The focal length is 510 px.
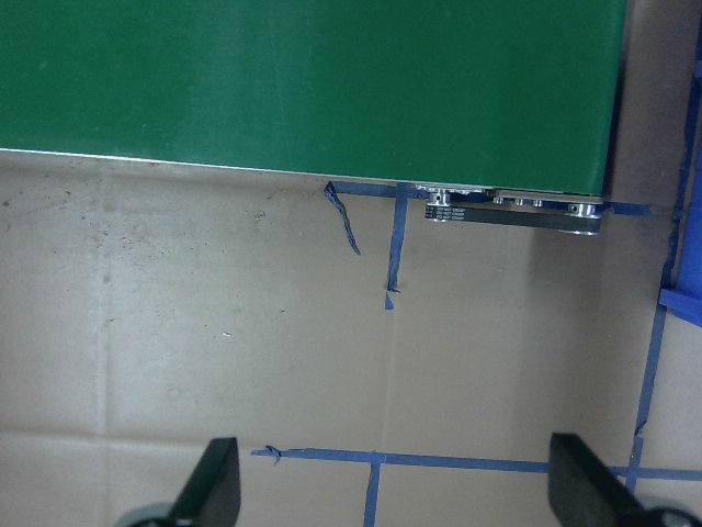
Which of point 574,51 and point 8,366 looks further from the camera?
point 8,366

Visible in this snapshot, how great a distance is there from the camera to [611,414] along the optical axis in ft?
1.509

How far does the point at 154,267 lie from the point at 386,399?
0.761 ft

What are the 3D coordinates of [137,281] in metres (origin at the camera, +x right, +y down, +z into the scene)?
(-0.184, 0.015, 0.435)

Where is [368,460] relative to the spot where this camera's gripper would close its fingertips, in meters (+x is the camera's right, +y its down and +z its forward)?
(0.002, 0.120, 0.301)

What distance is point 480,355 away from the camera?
45.0 centimetres

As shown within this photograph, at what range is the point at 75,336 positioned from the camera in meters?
0.441

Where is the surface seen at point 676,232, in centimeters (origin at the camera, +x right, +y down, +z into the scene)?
(27.7, -2.7, 43.7)

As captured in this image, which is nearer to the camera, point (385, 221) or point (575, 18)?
point (575, 18)

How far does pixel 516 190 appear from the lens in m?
0.358

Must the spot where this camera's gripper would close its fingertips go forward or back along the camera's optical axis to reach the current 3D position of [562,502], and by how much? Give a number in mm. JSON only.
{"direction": "back", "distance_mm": 24}

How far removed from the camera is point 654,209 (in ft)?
1.422

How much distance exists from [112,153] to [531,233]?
0.333 metres

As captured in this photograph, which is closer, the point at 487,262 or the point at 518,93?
the point at 518,93

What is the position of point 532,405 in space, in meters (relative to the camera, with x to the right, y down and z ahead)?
(0.161, 0.127, 0.457)

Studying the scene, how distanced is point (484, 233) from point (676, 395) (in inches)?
9.15

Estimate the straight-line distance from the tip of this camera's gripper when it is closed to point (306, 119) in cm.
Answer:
25.2

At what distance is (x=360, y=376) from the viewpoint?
1.478ft

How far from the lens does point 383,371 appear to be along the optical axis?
17.74 inches

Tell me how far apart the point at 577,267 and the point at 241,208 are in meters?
0.291

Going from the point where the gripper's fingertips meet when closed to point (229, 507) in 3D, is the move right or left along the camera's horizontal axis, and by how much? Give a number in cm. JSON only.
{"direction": "left", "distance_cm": 4.5}

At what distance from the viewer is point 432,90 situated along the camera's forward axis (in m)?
0.351

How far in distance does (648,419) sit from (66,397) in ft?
1.713

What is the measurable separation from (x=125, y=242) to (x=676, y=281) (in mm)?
474

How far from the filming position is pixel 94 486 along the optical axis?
462 millimetres
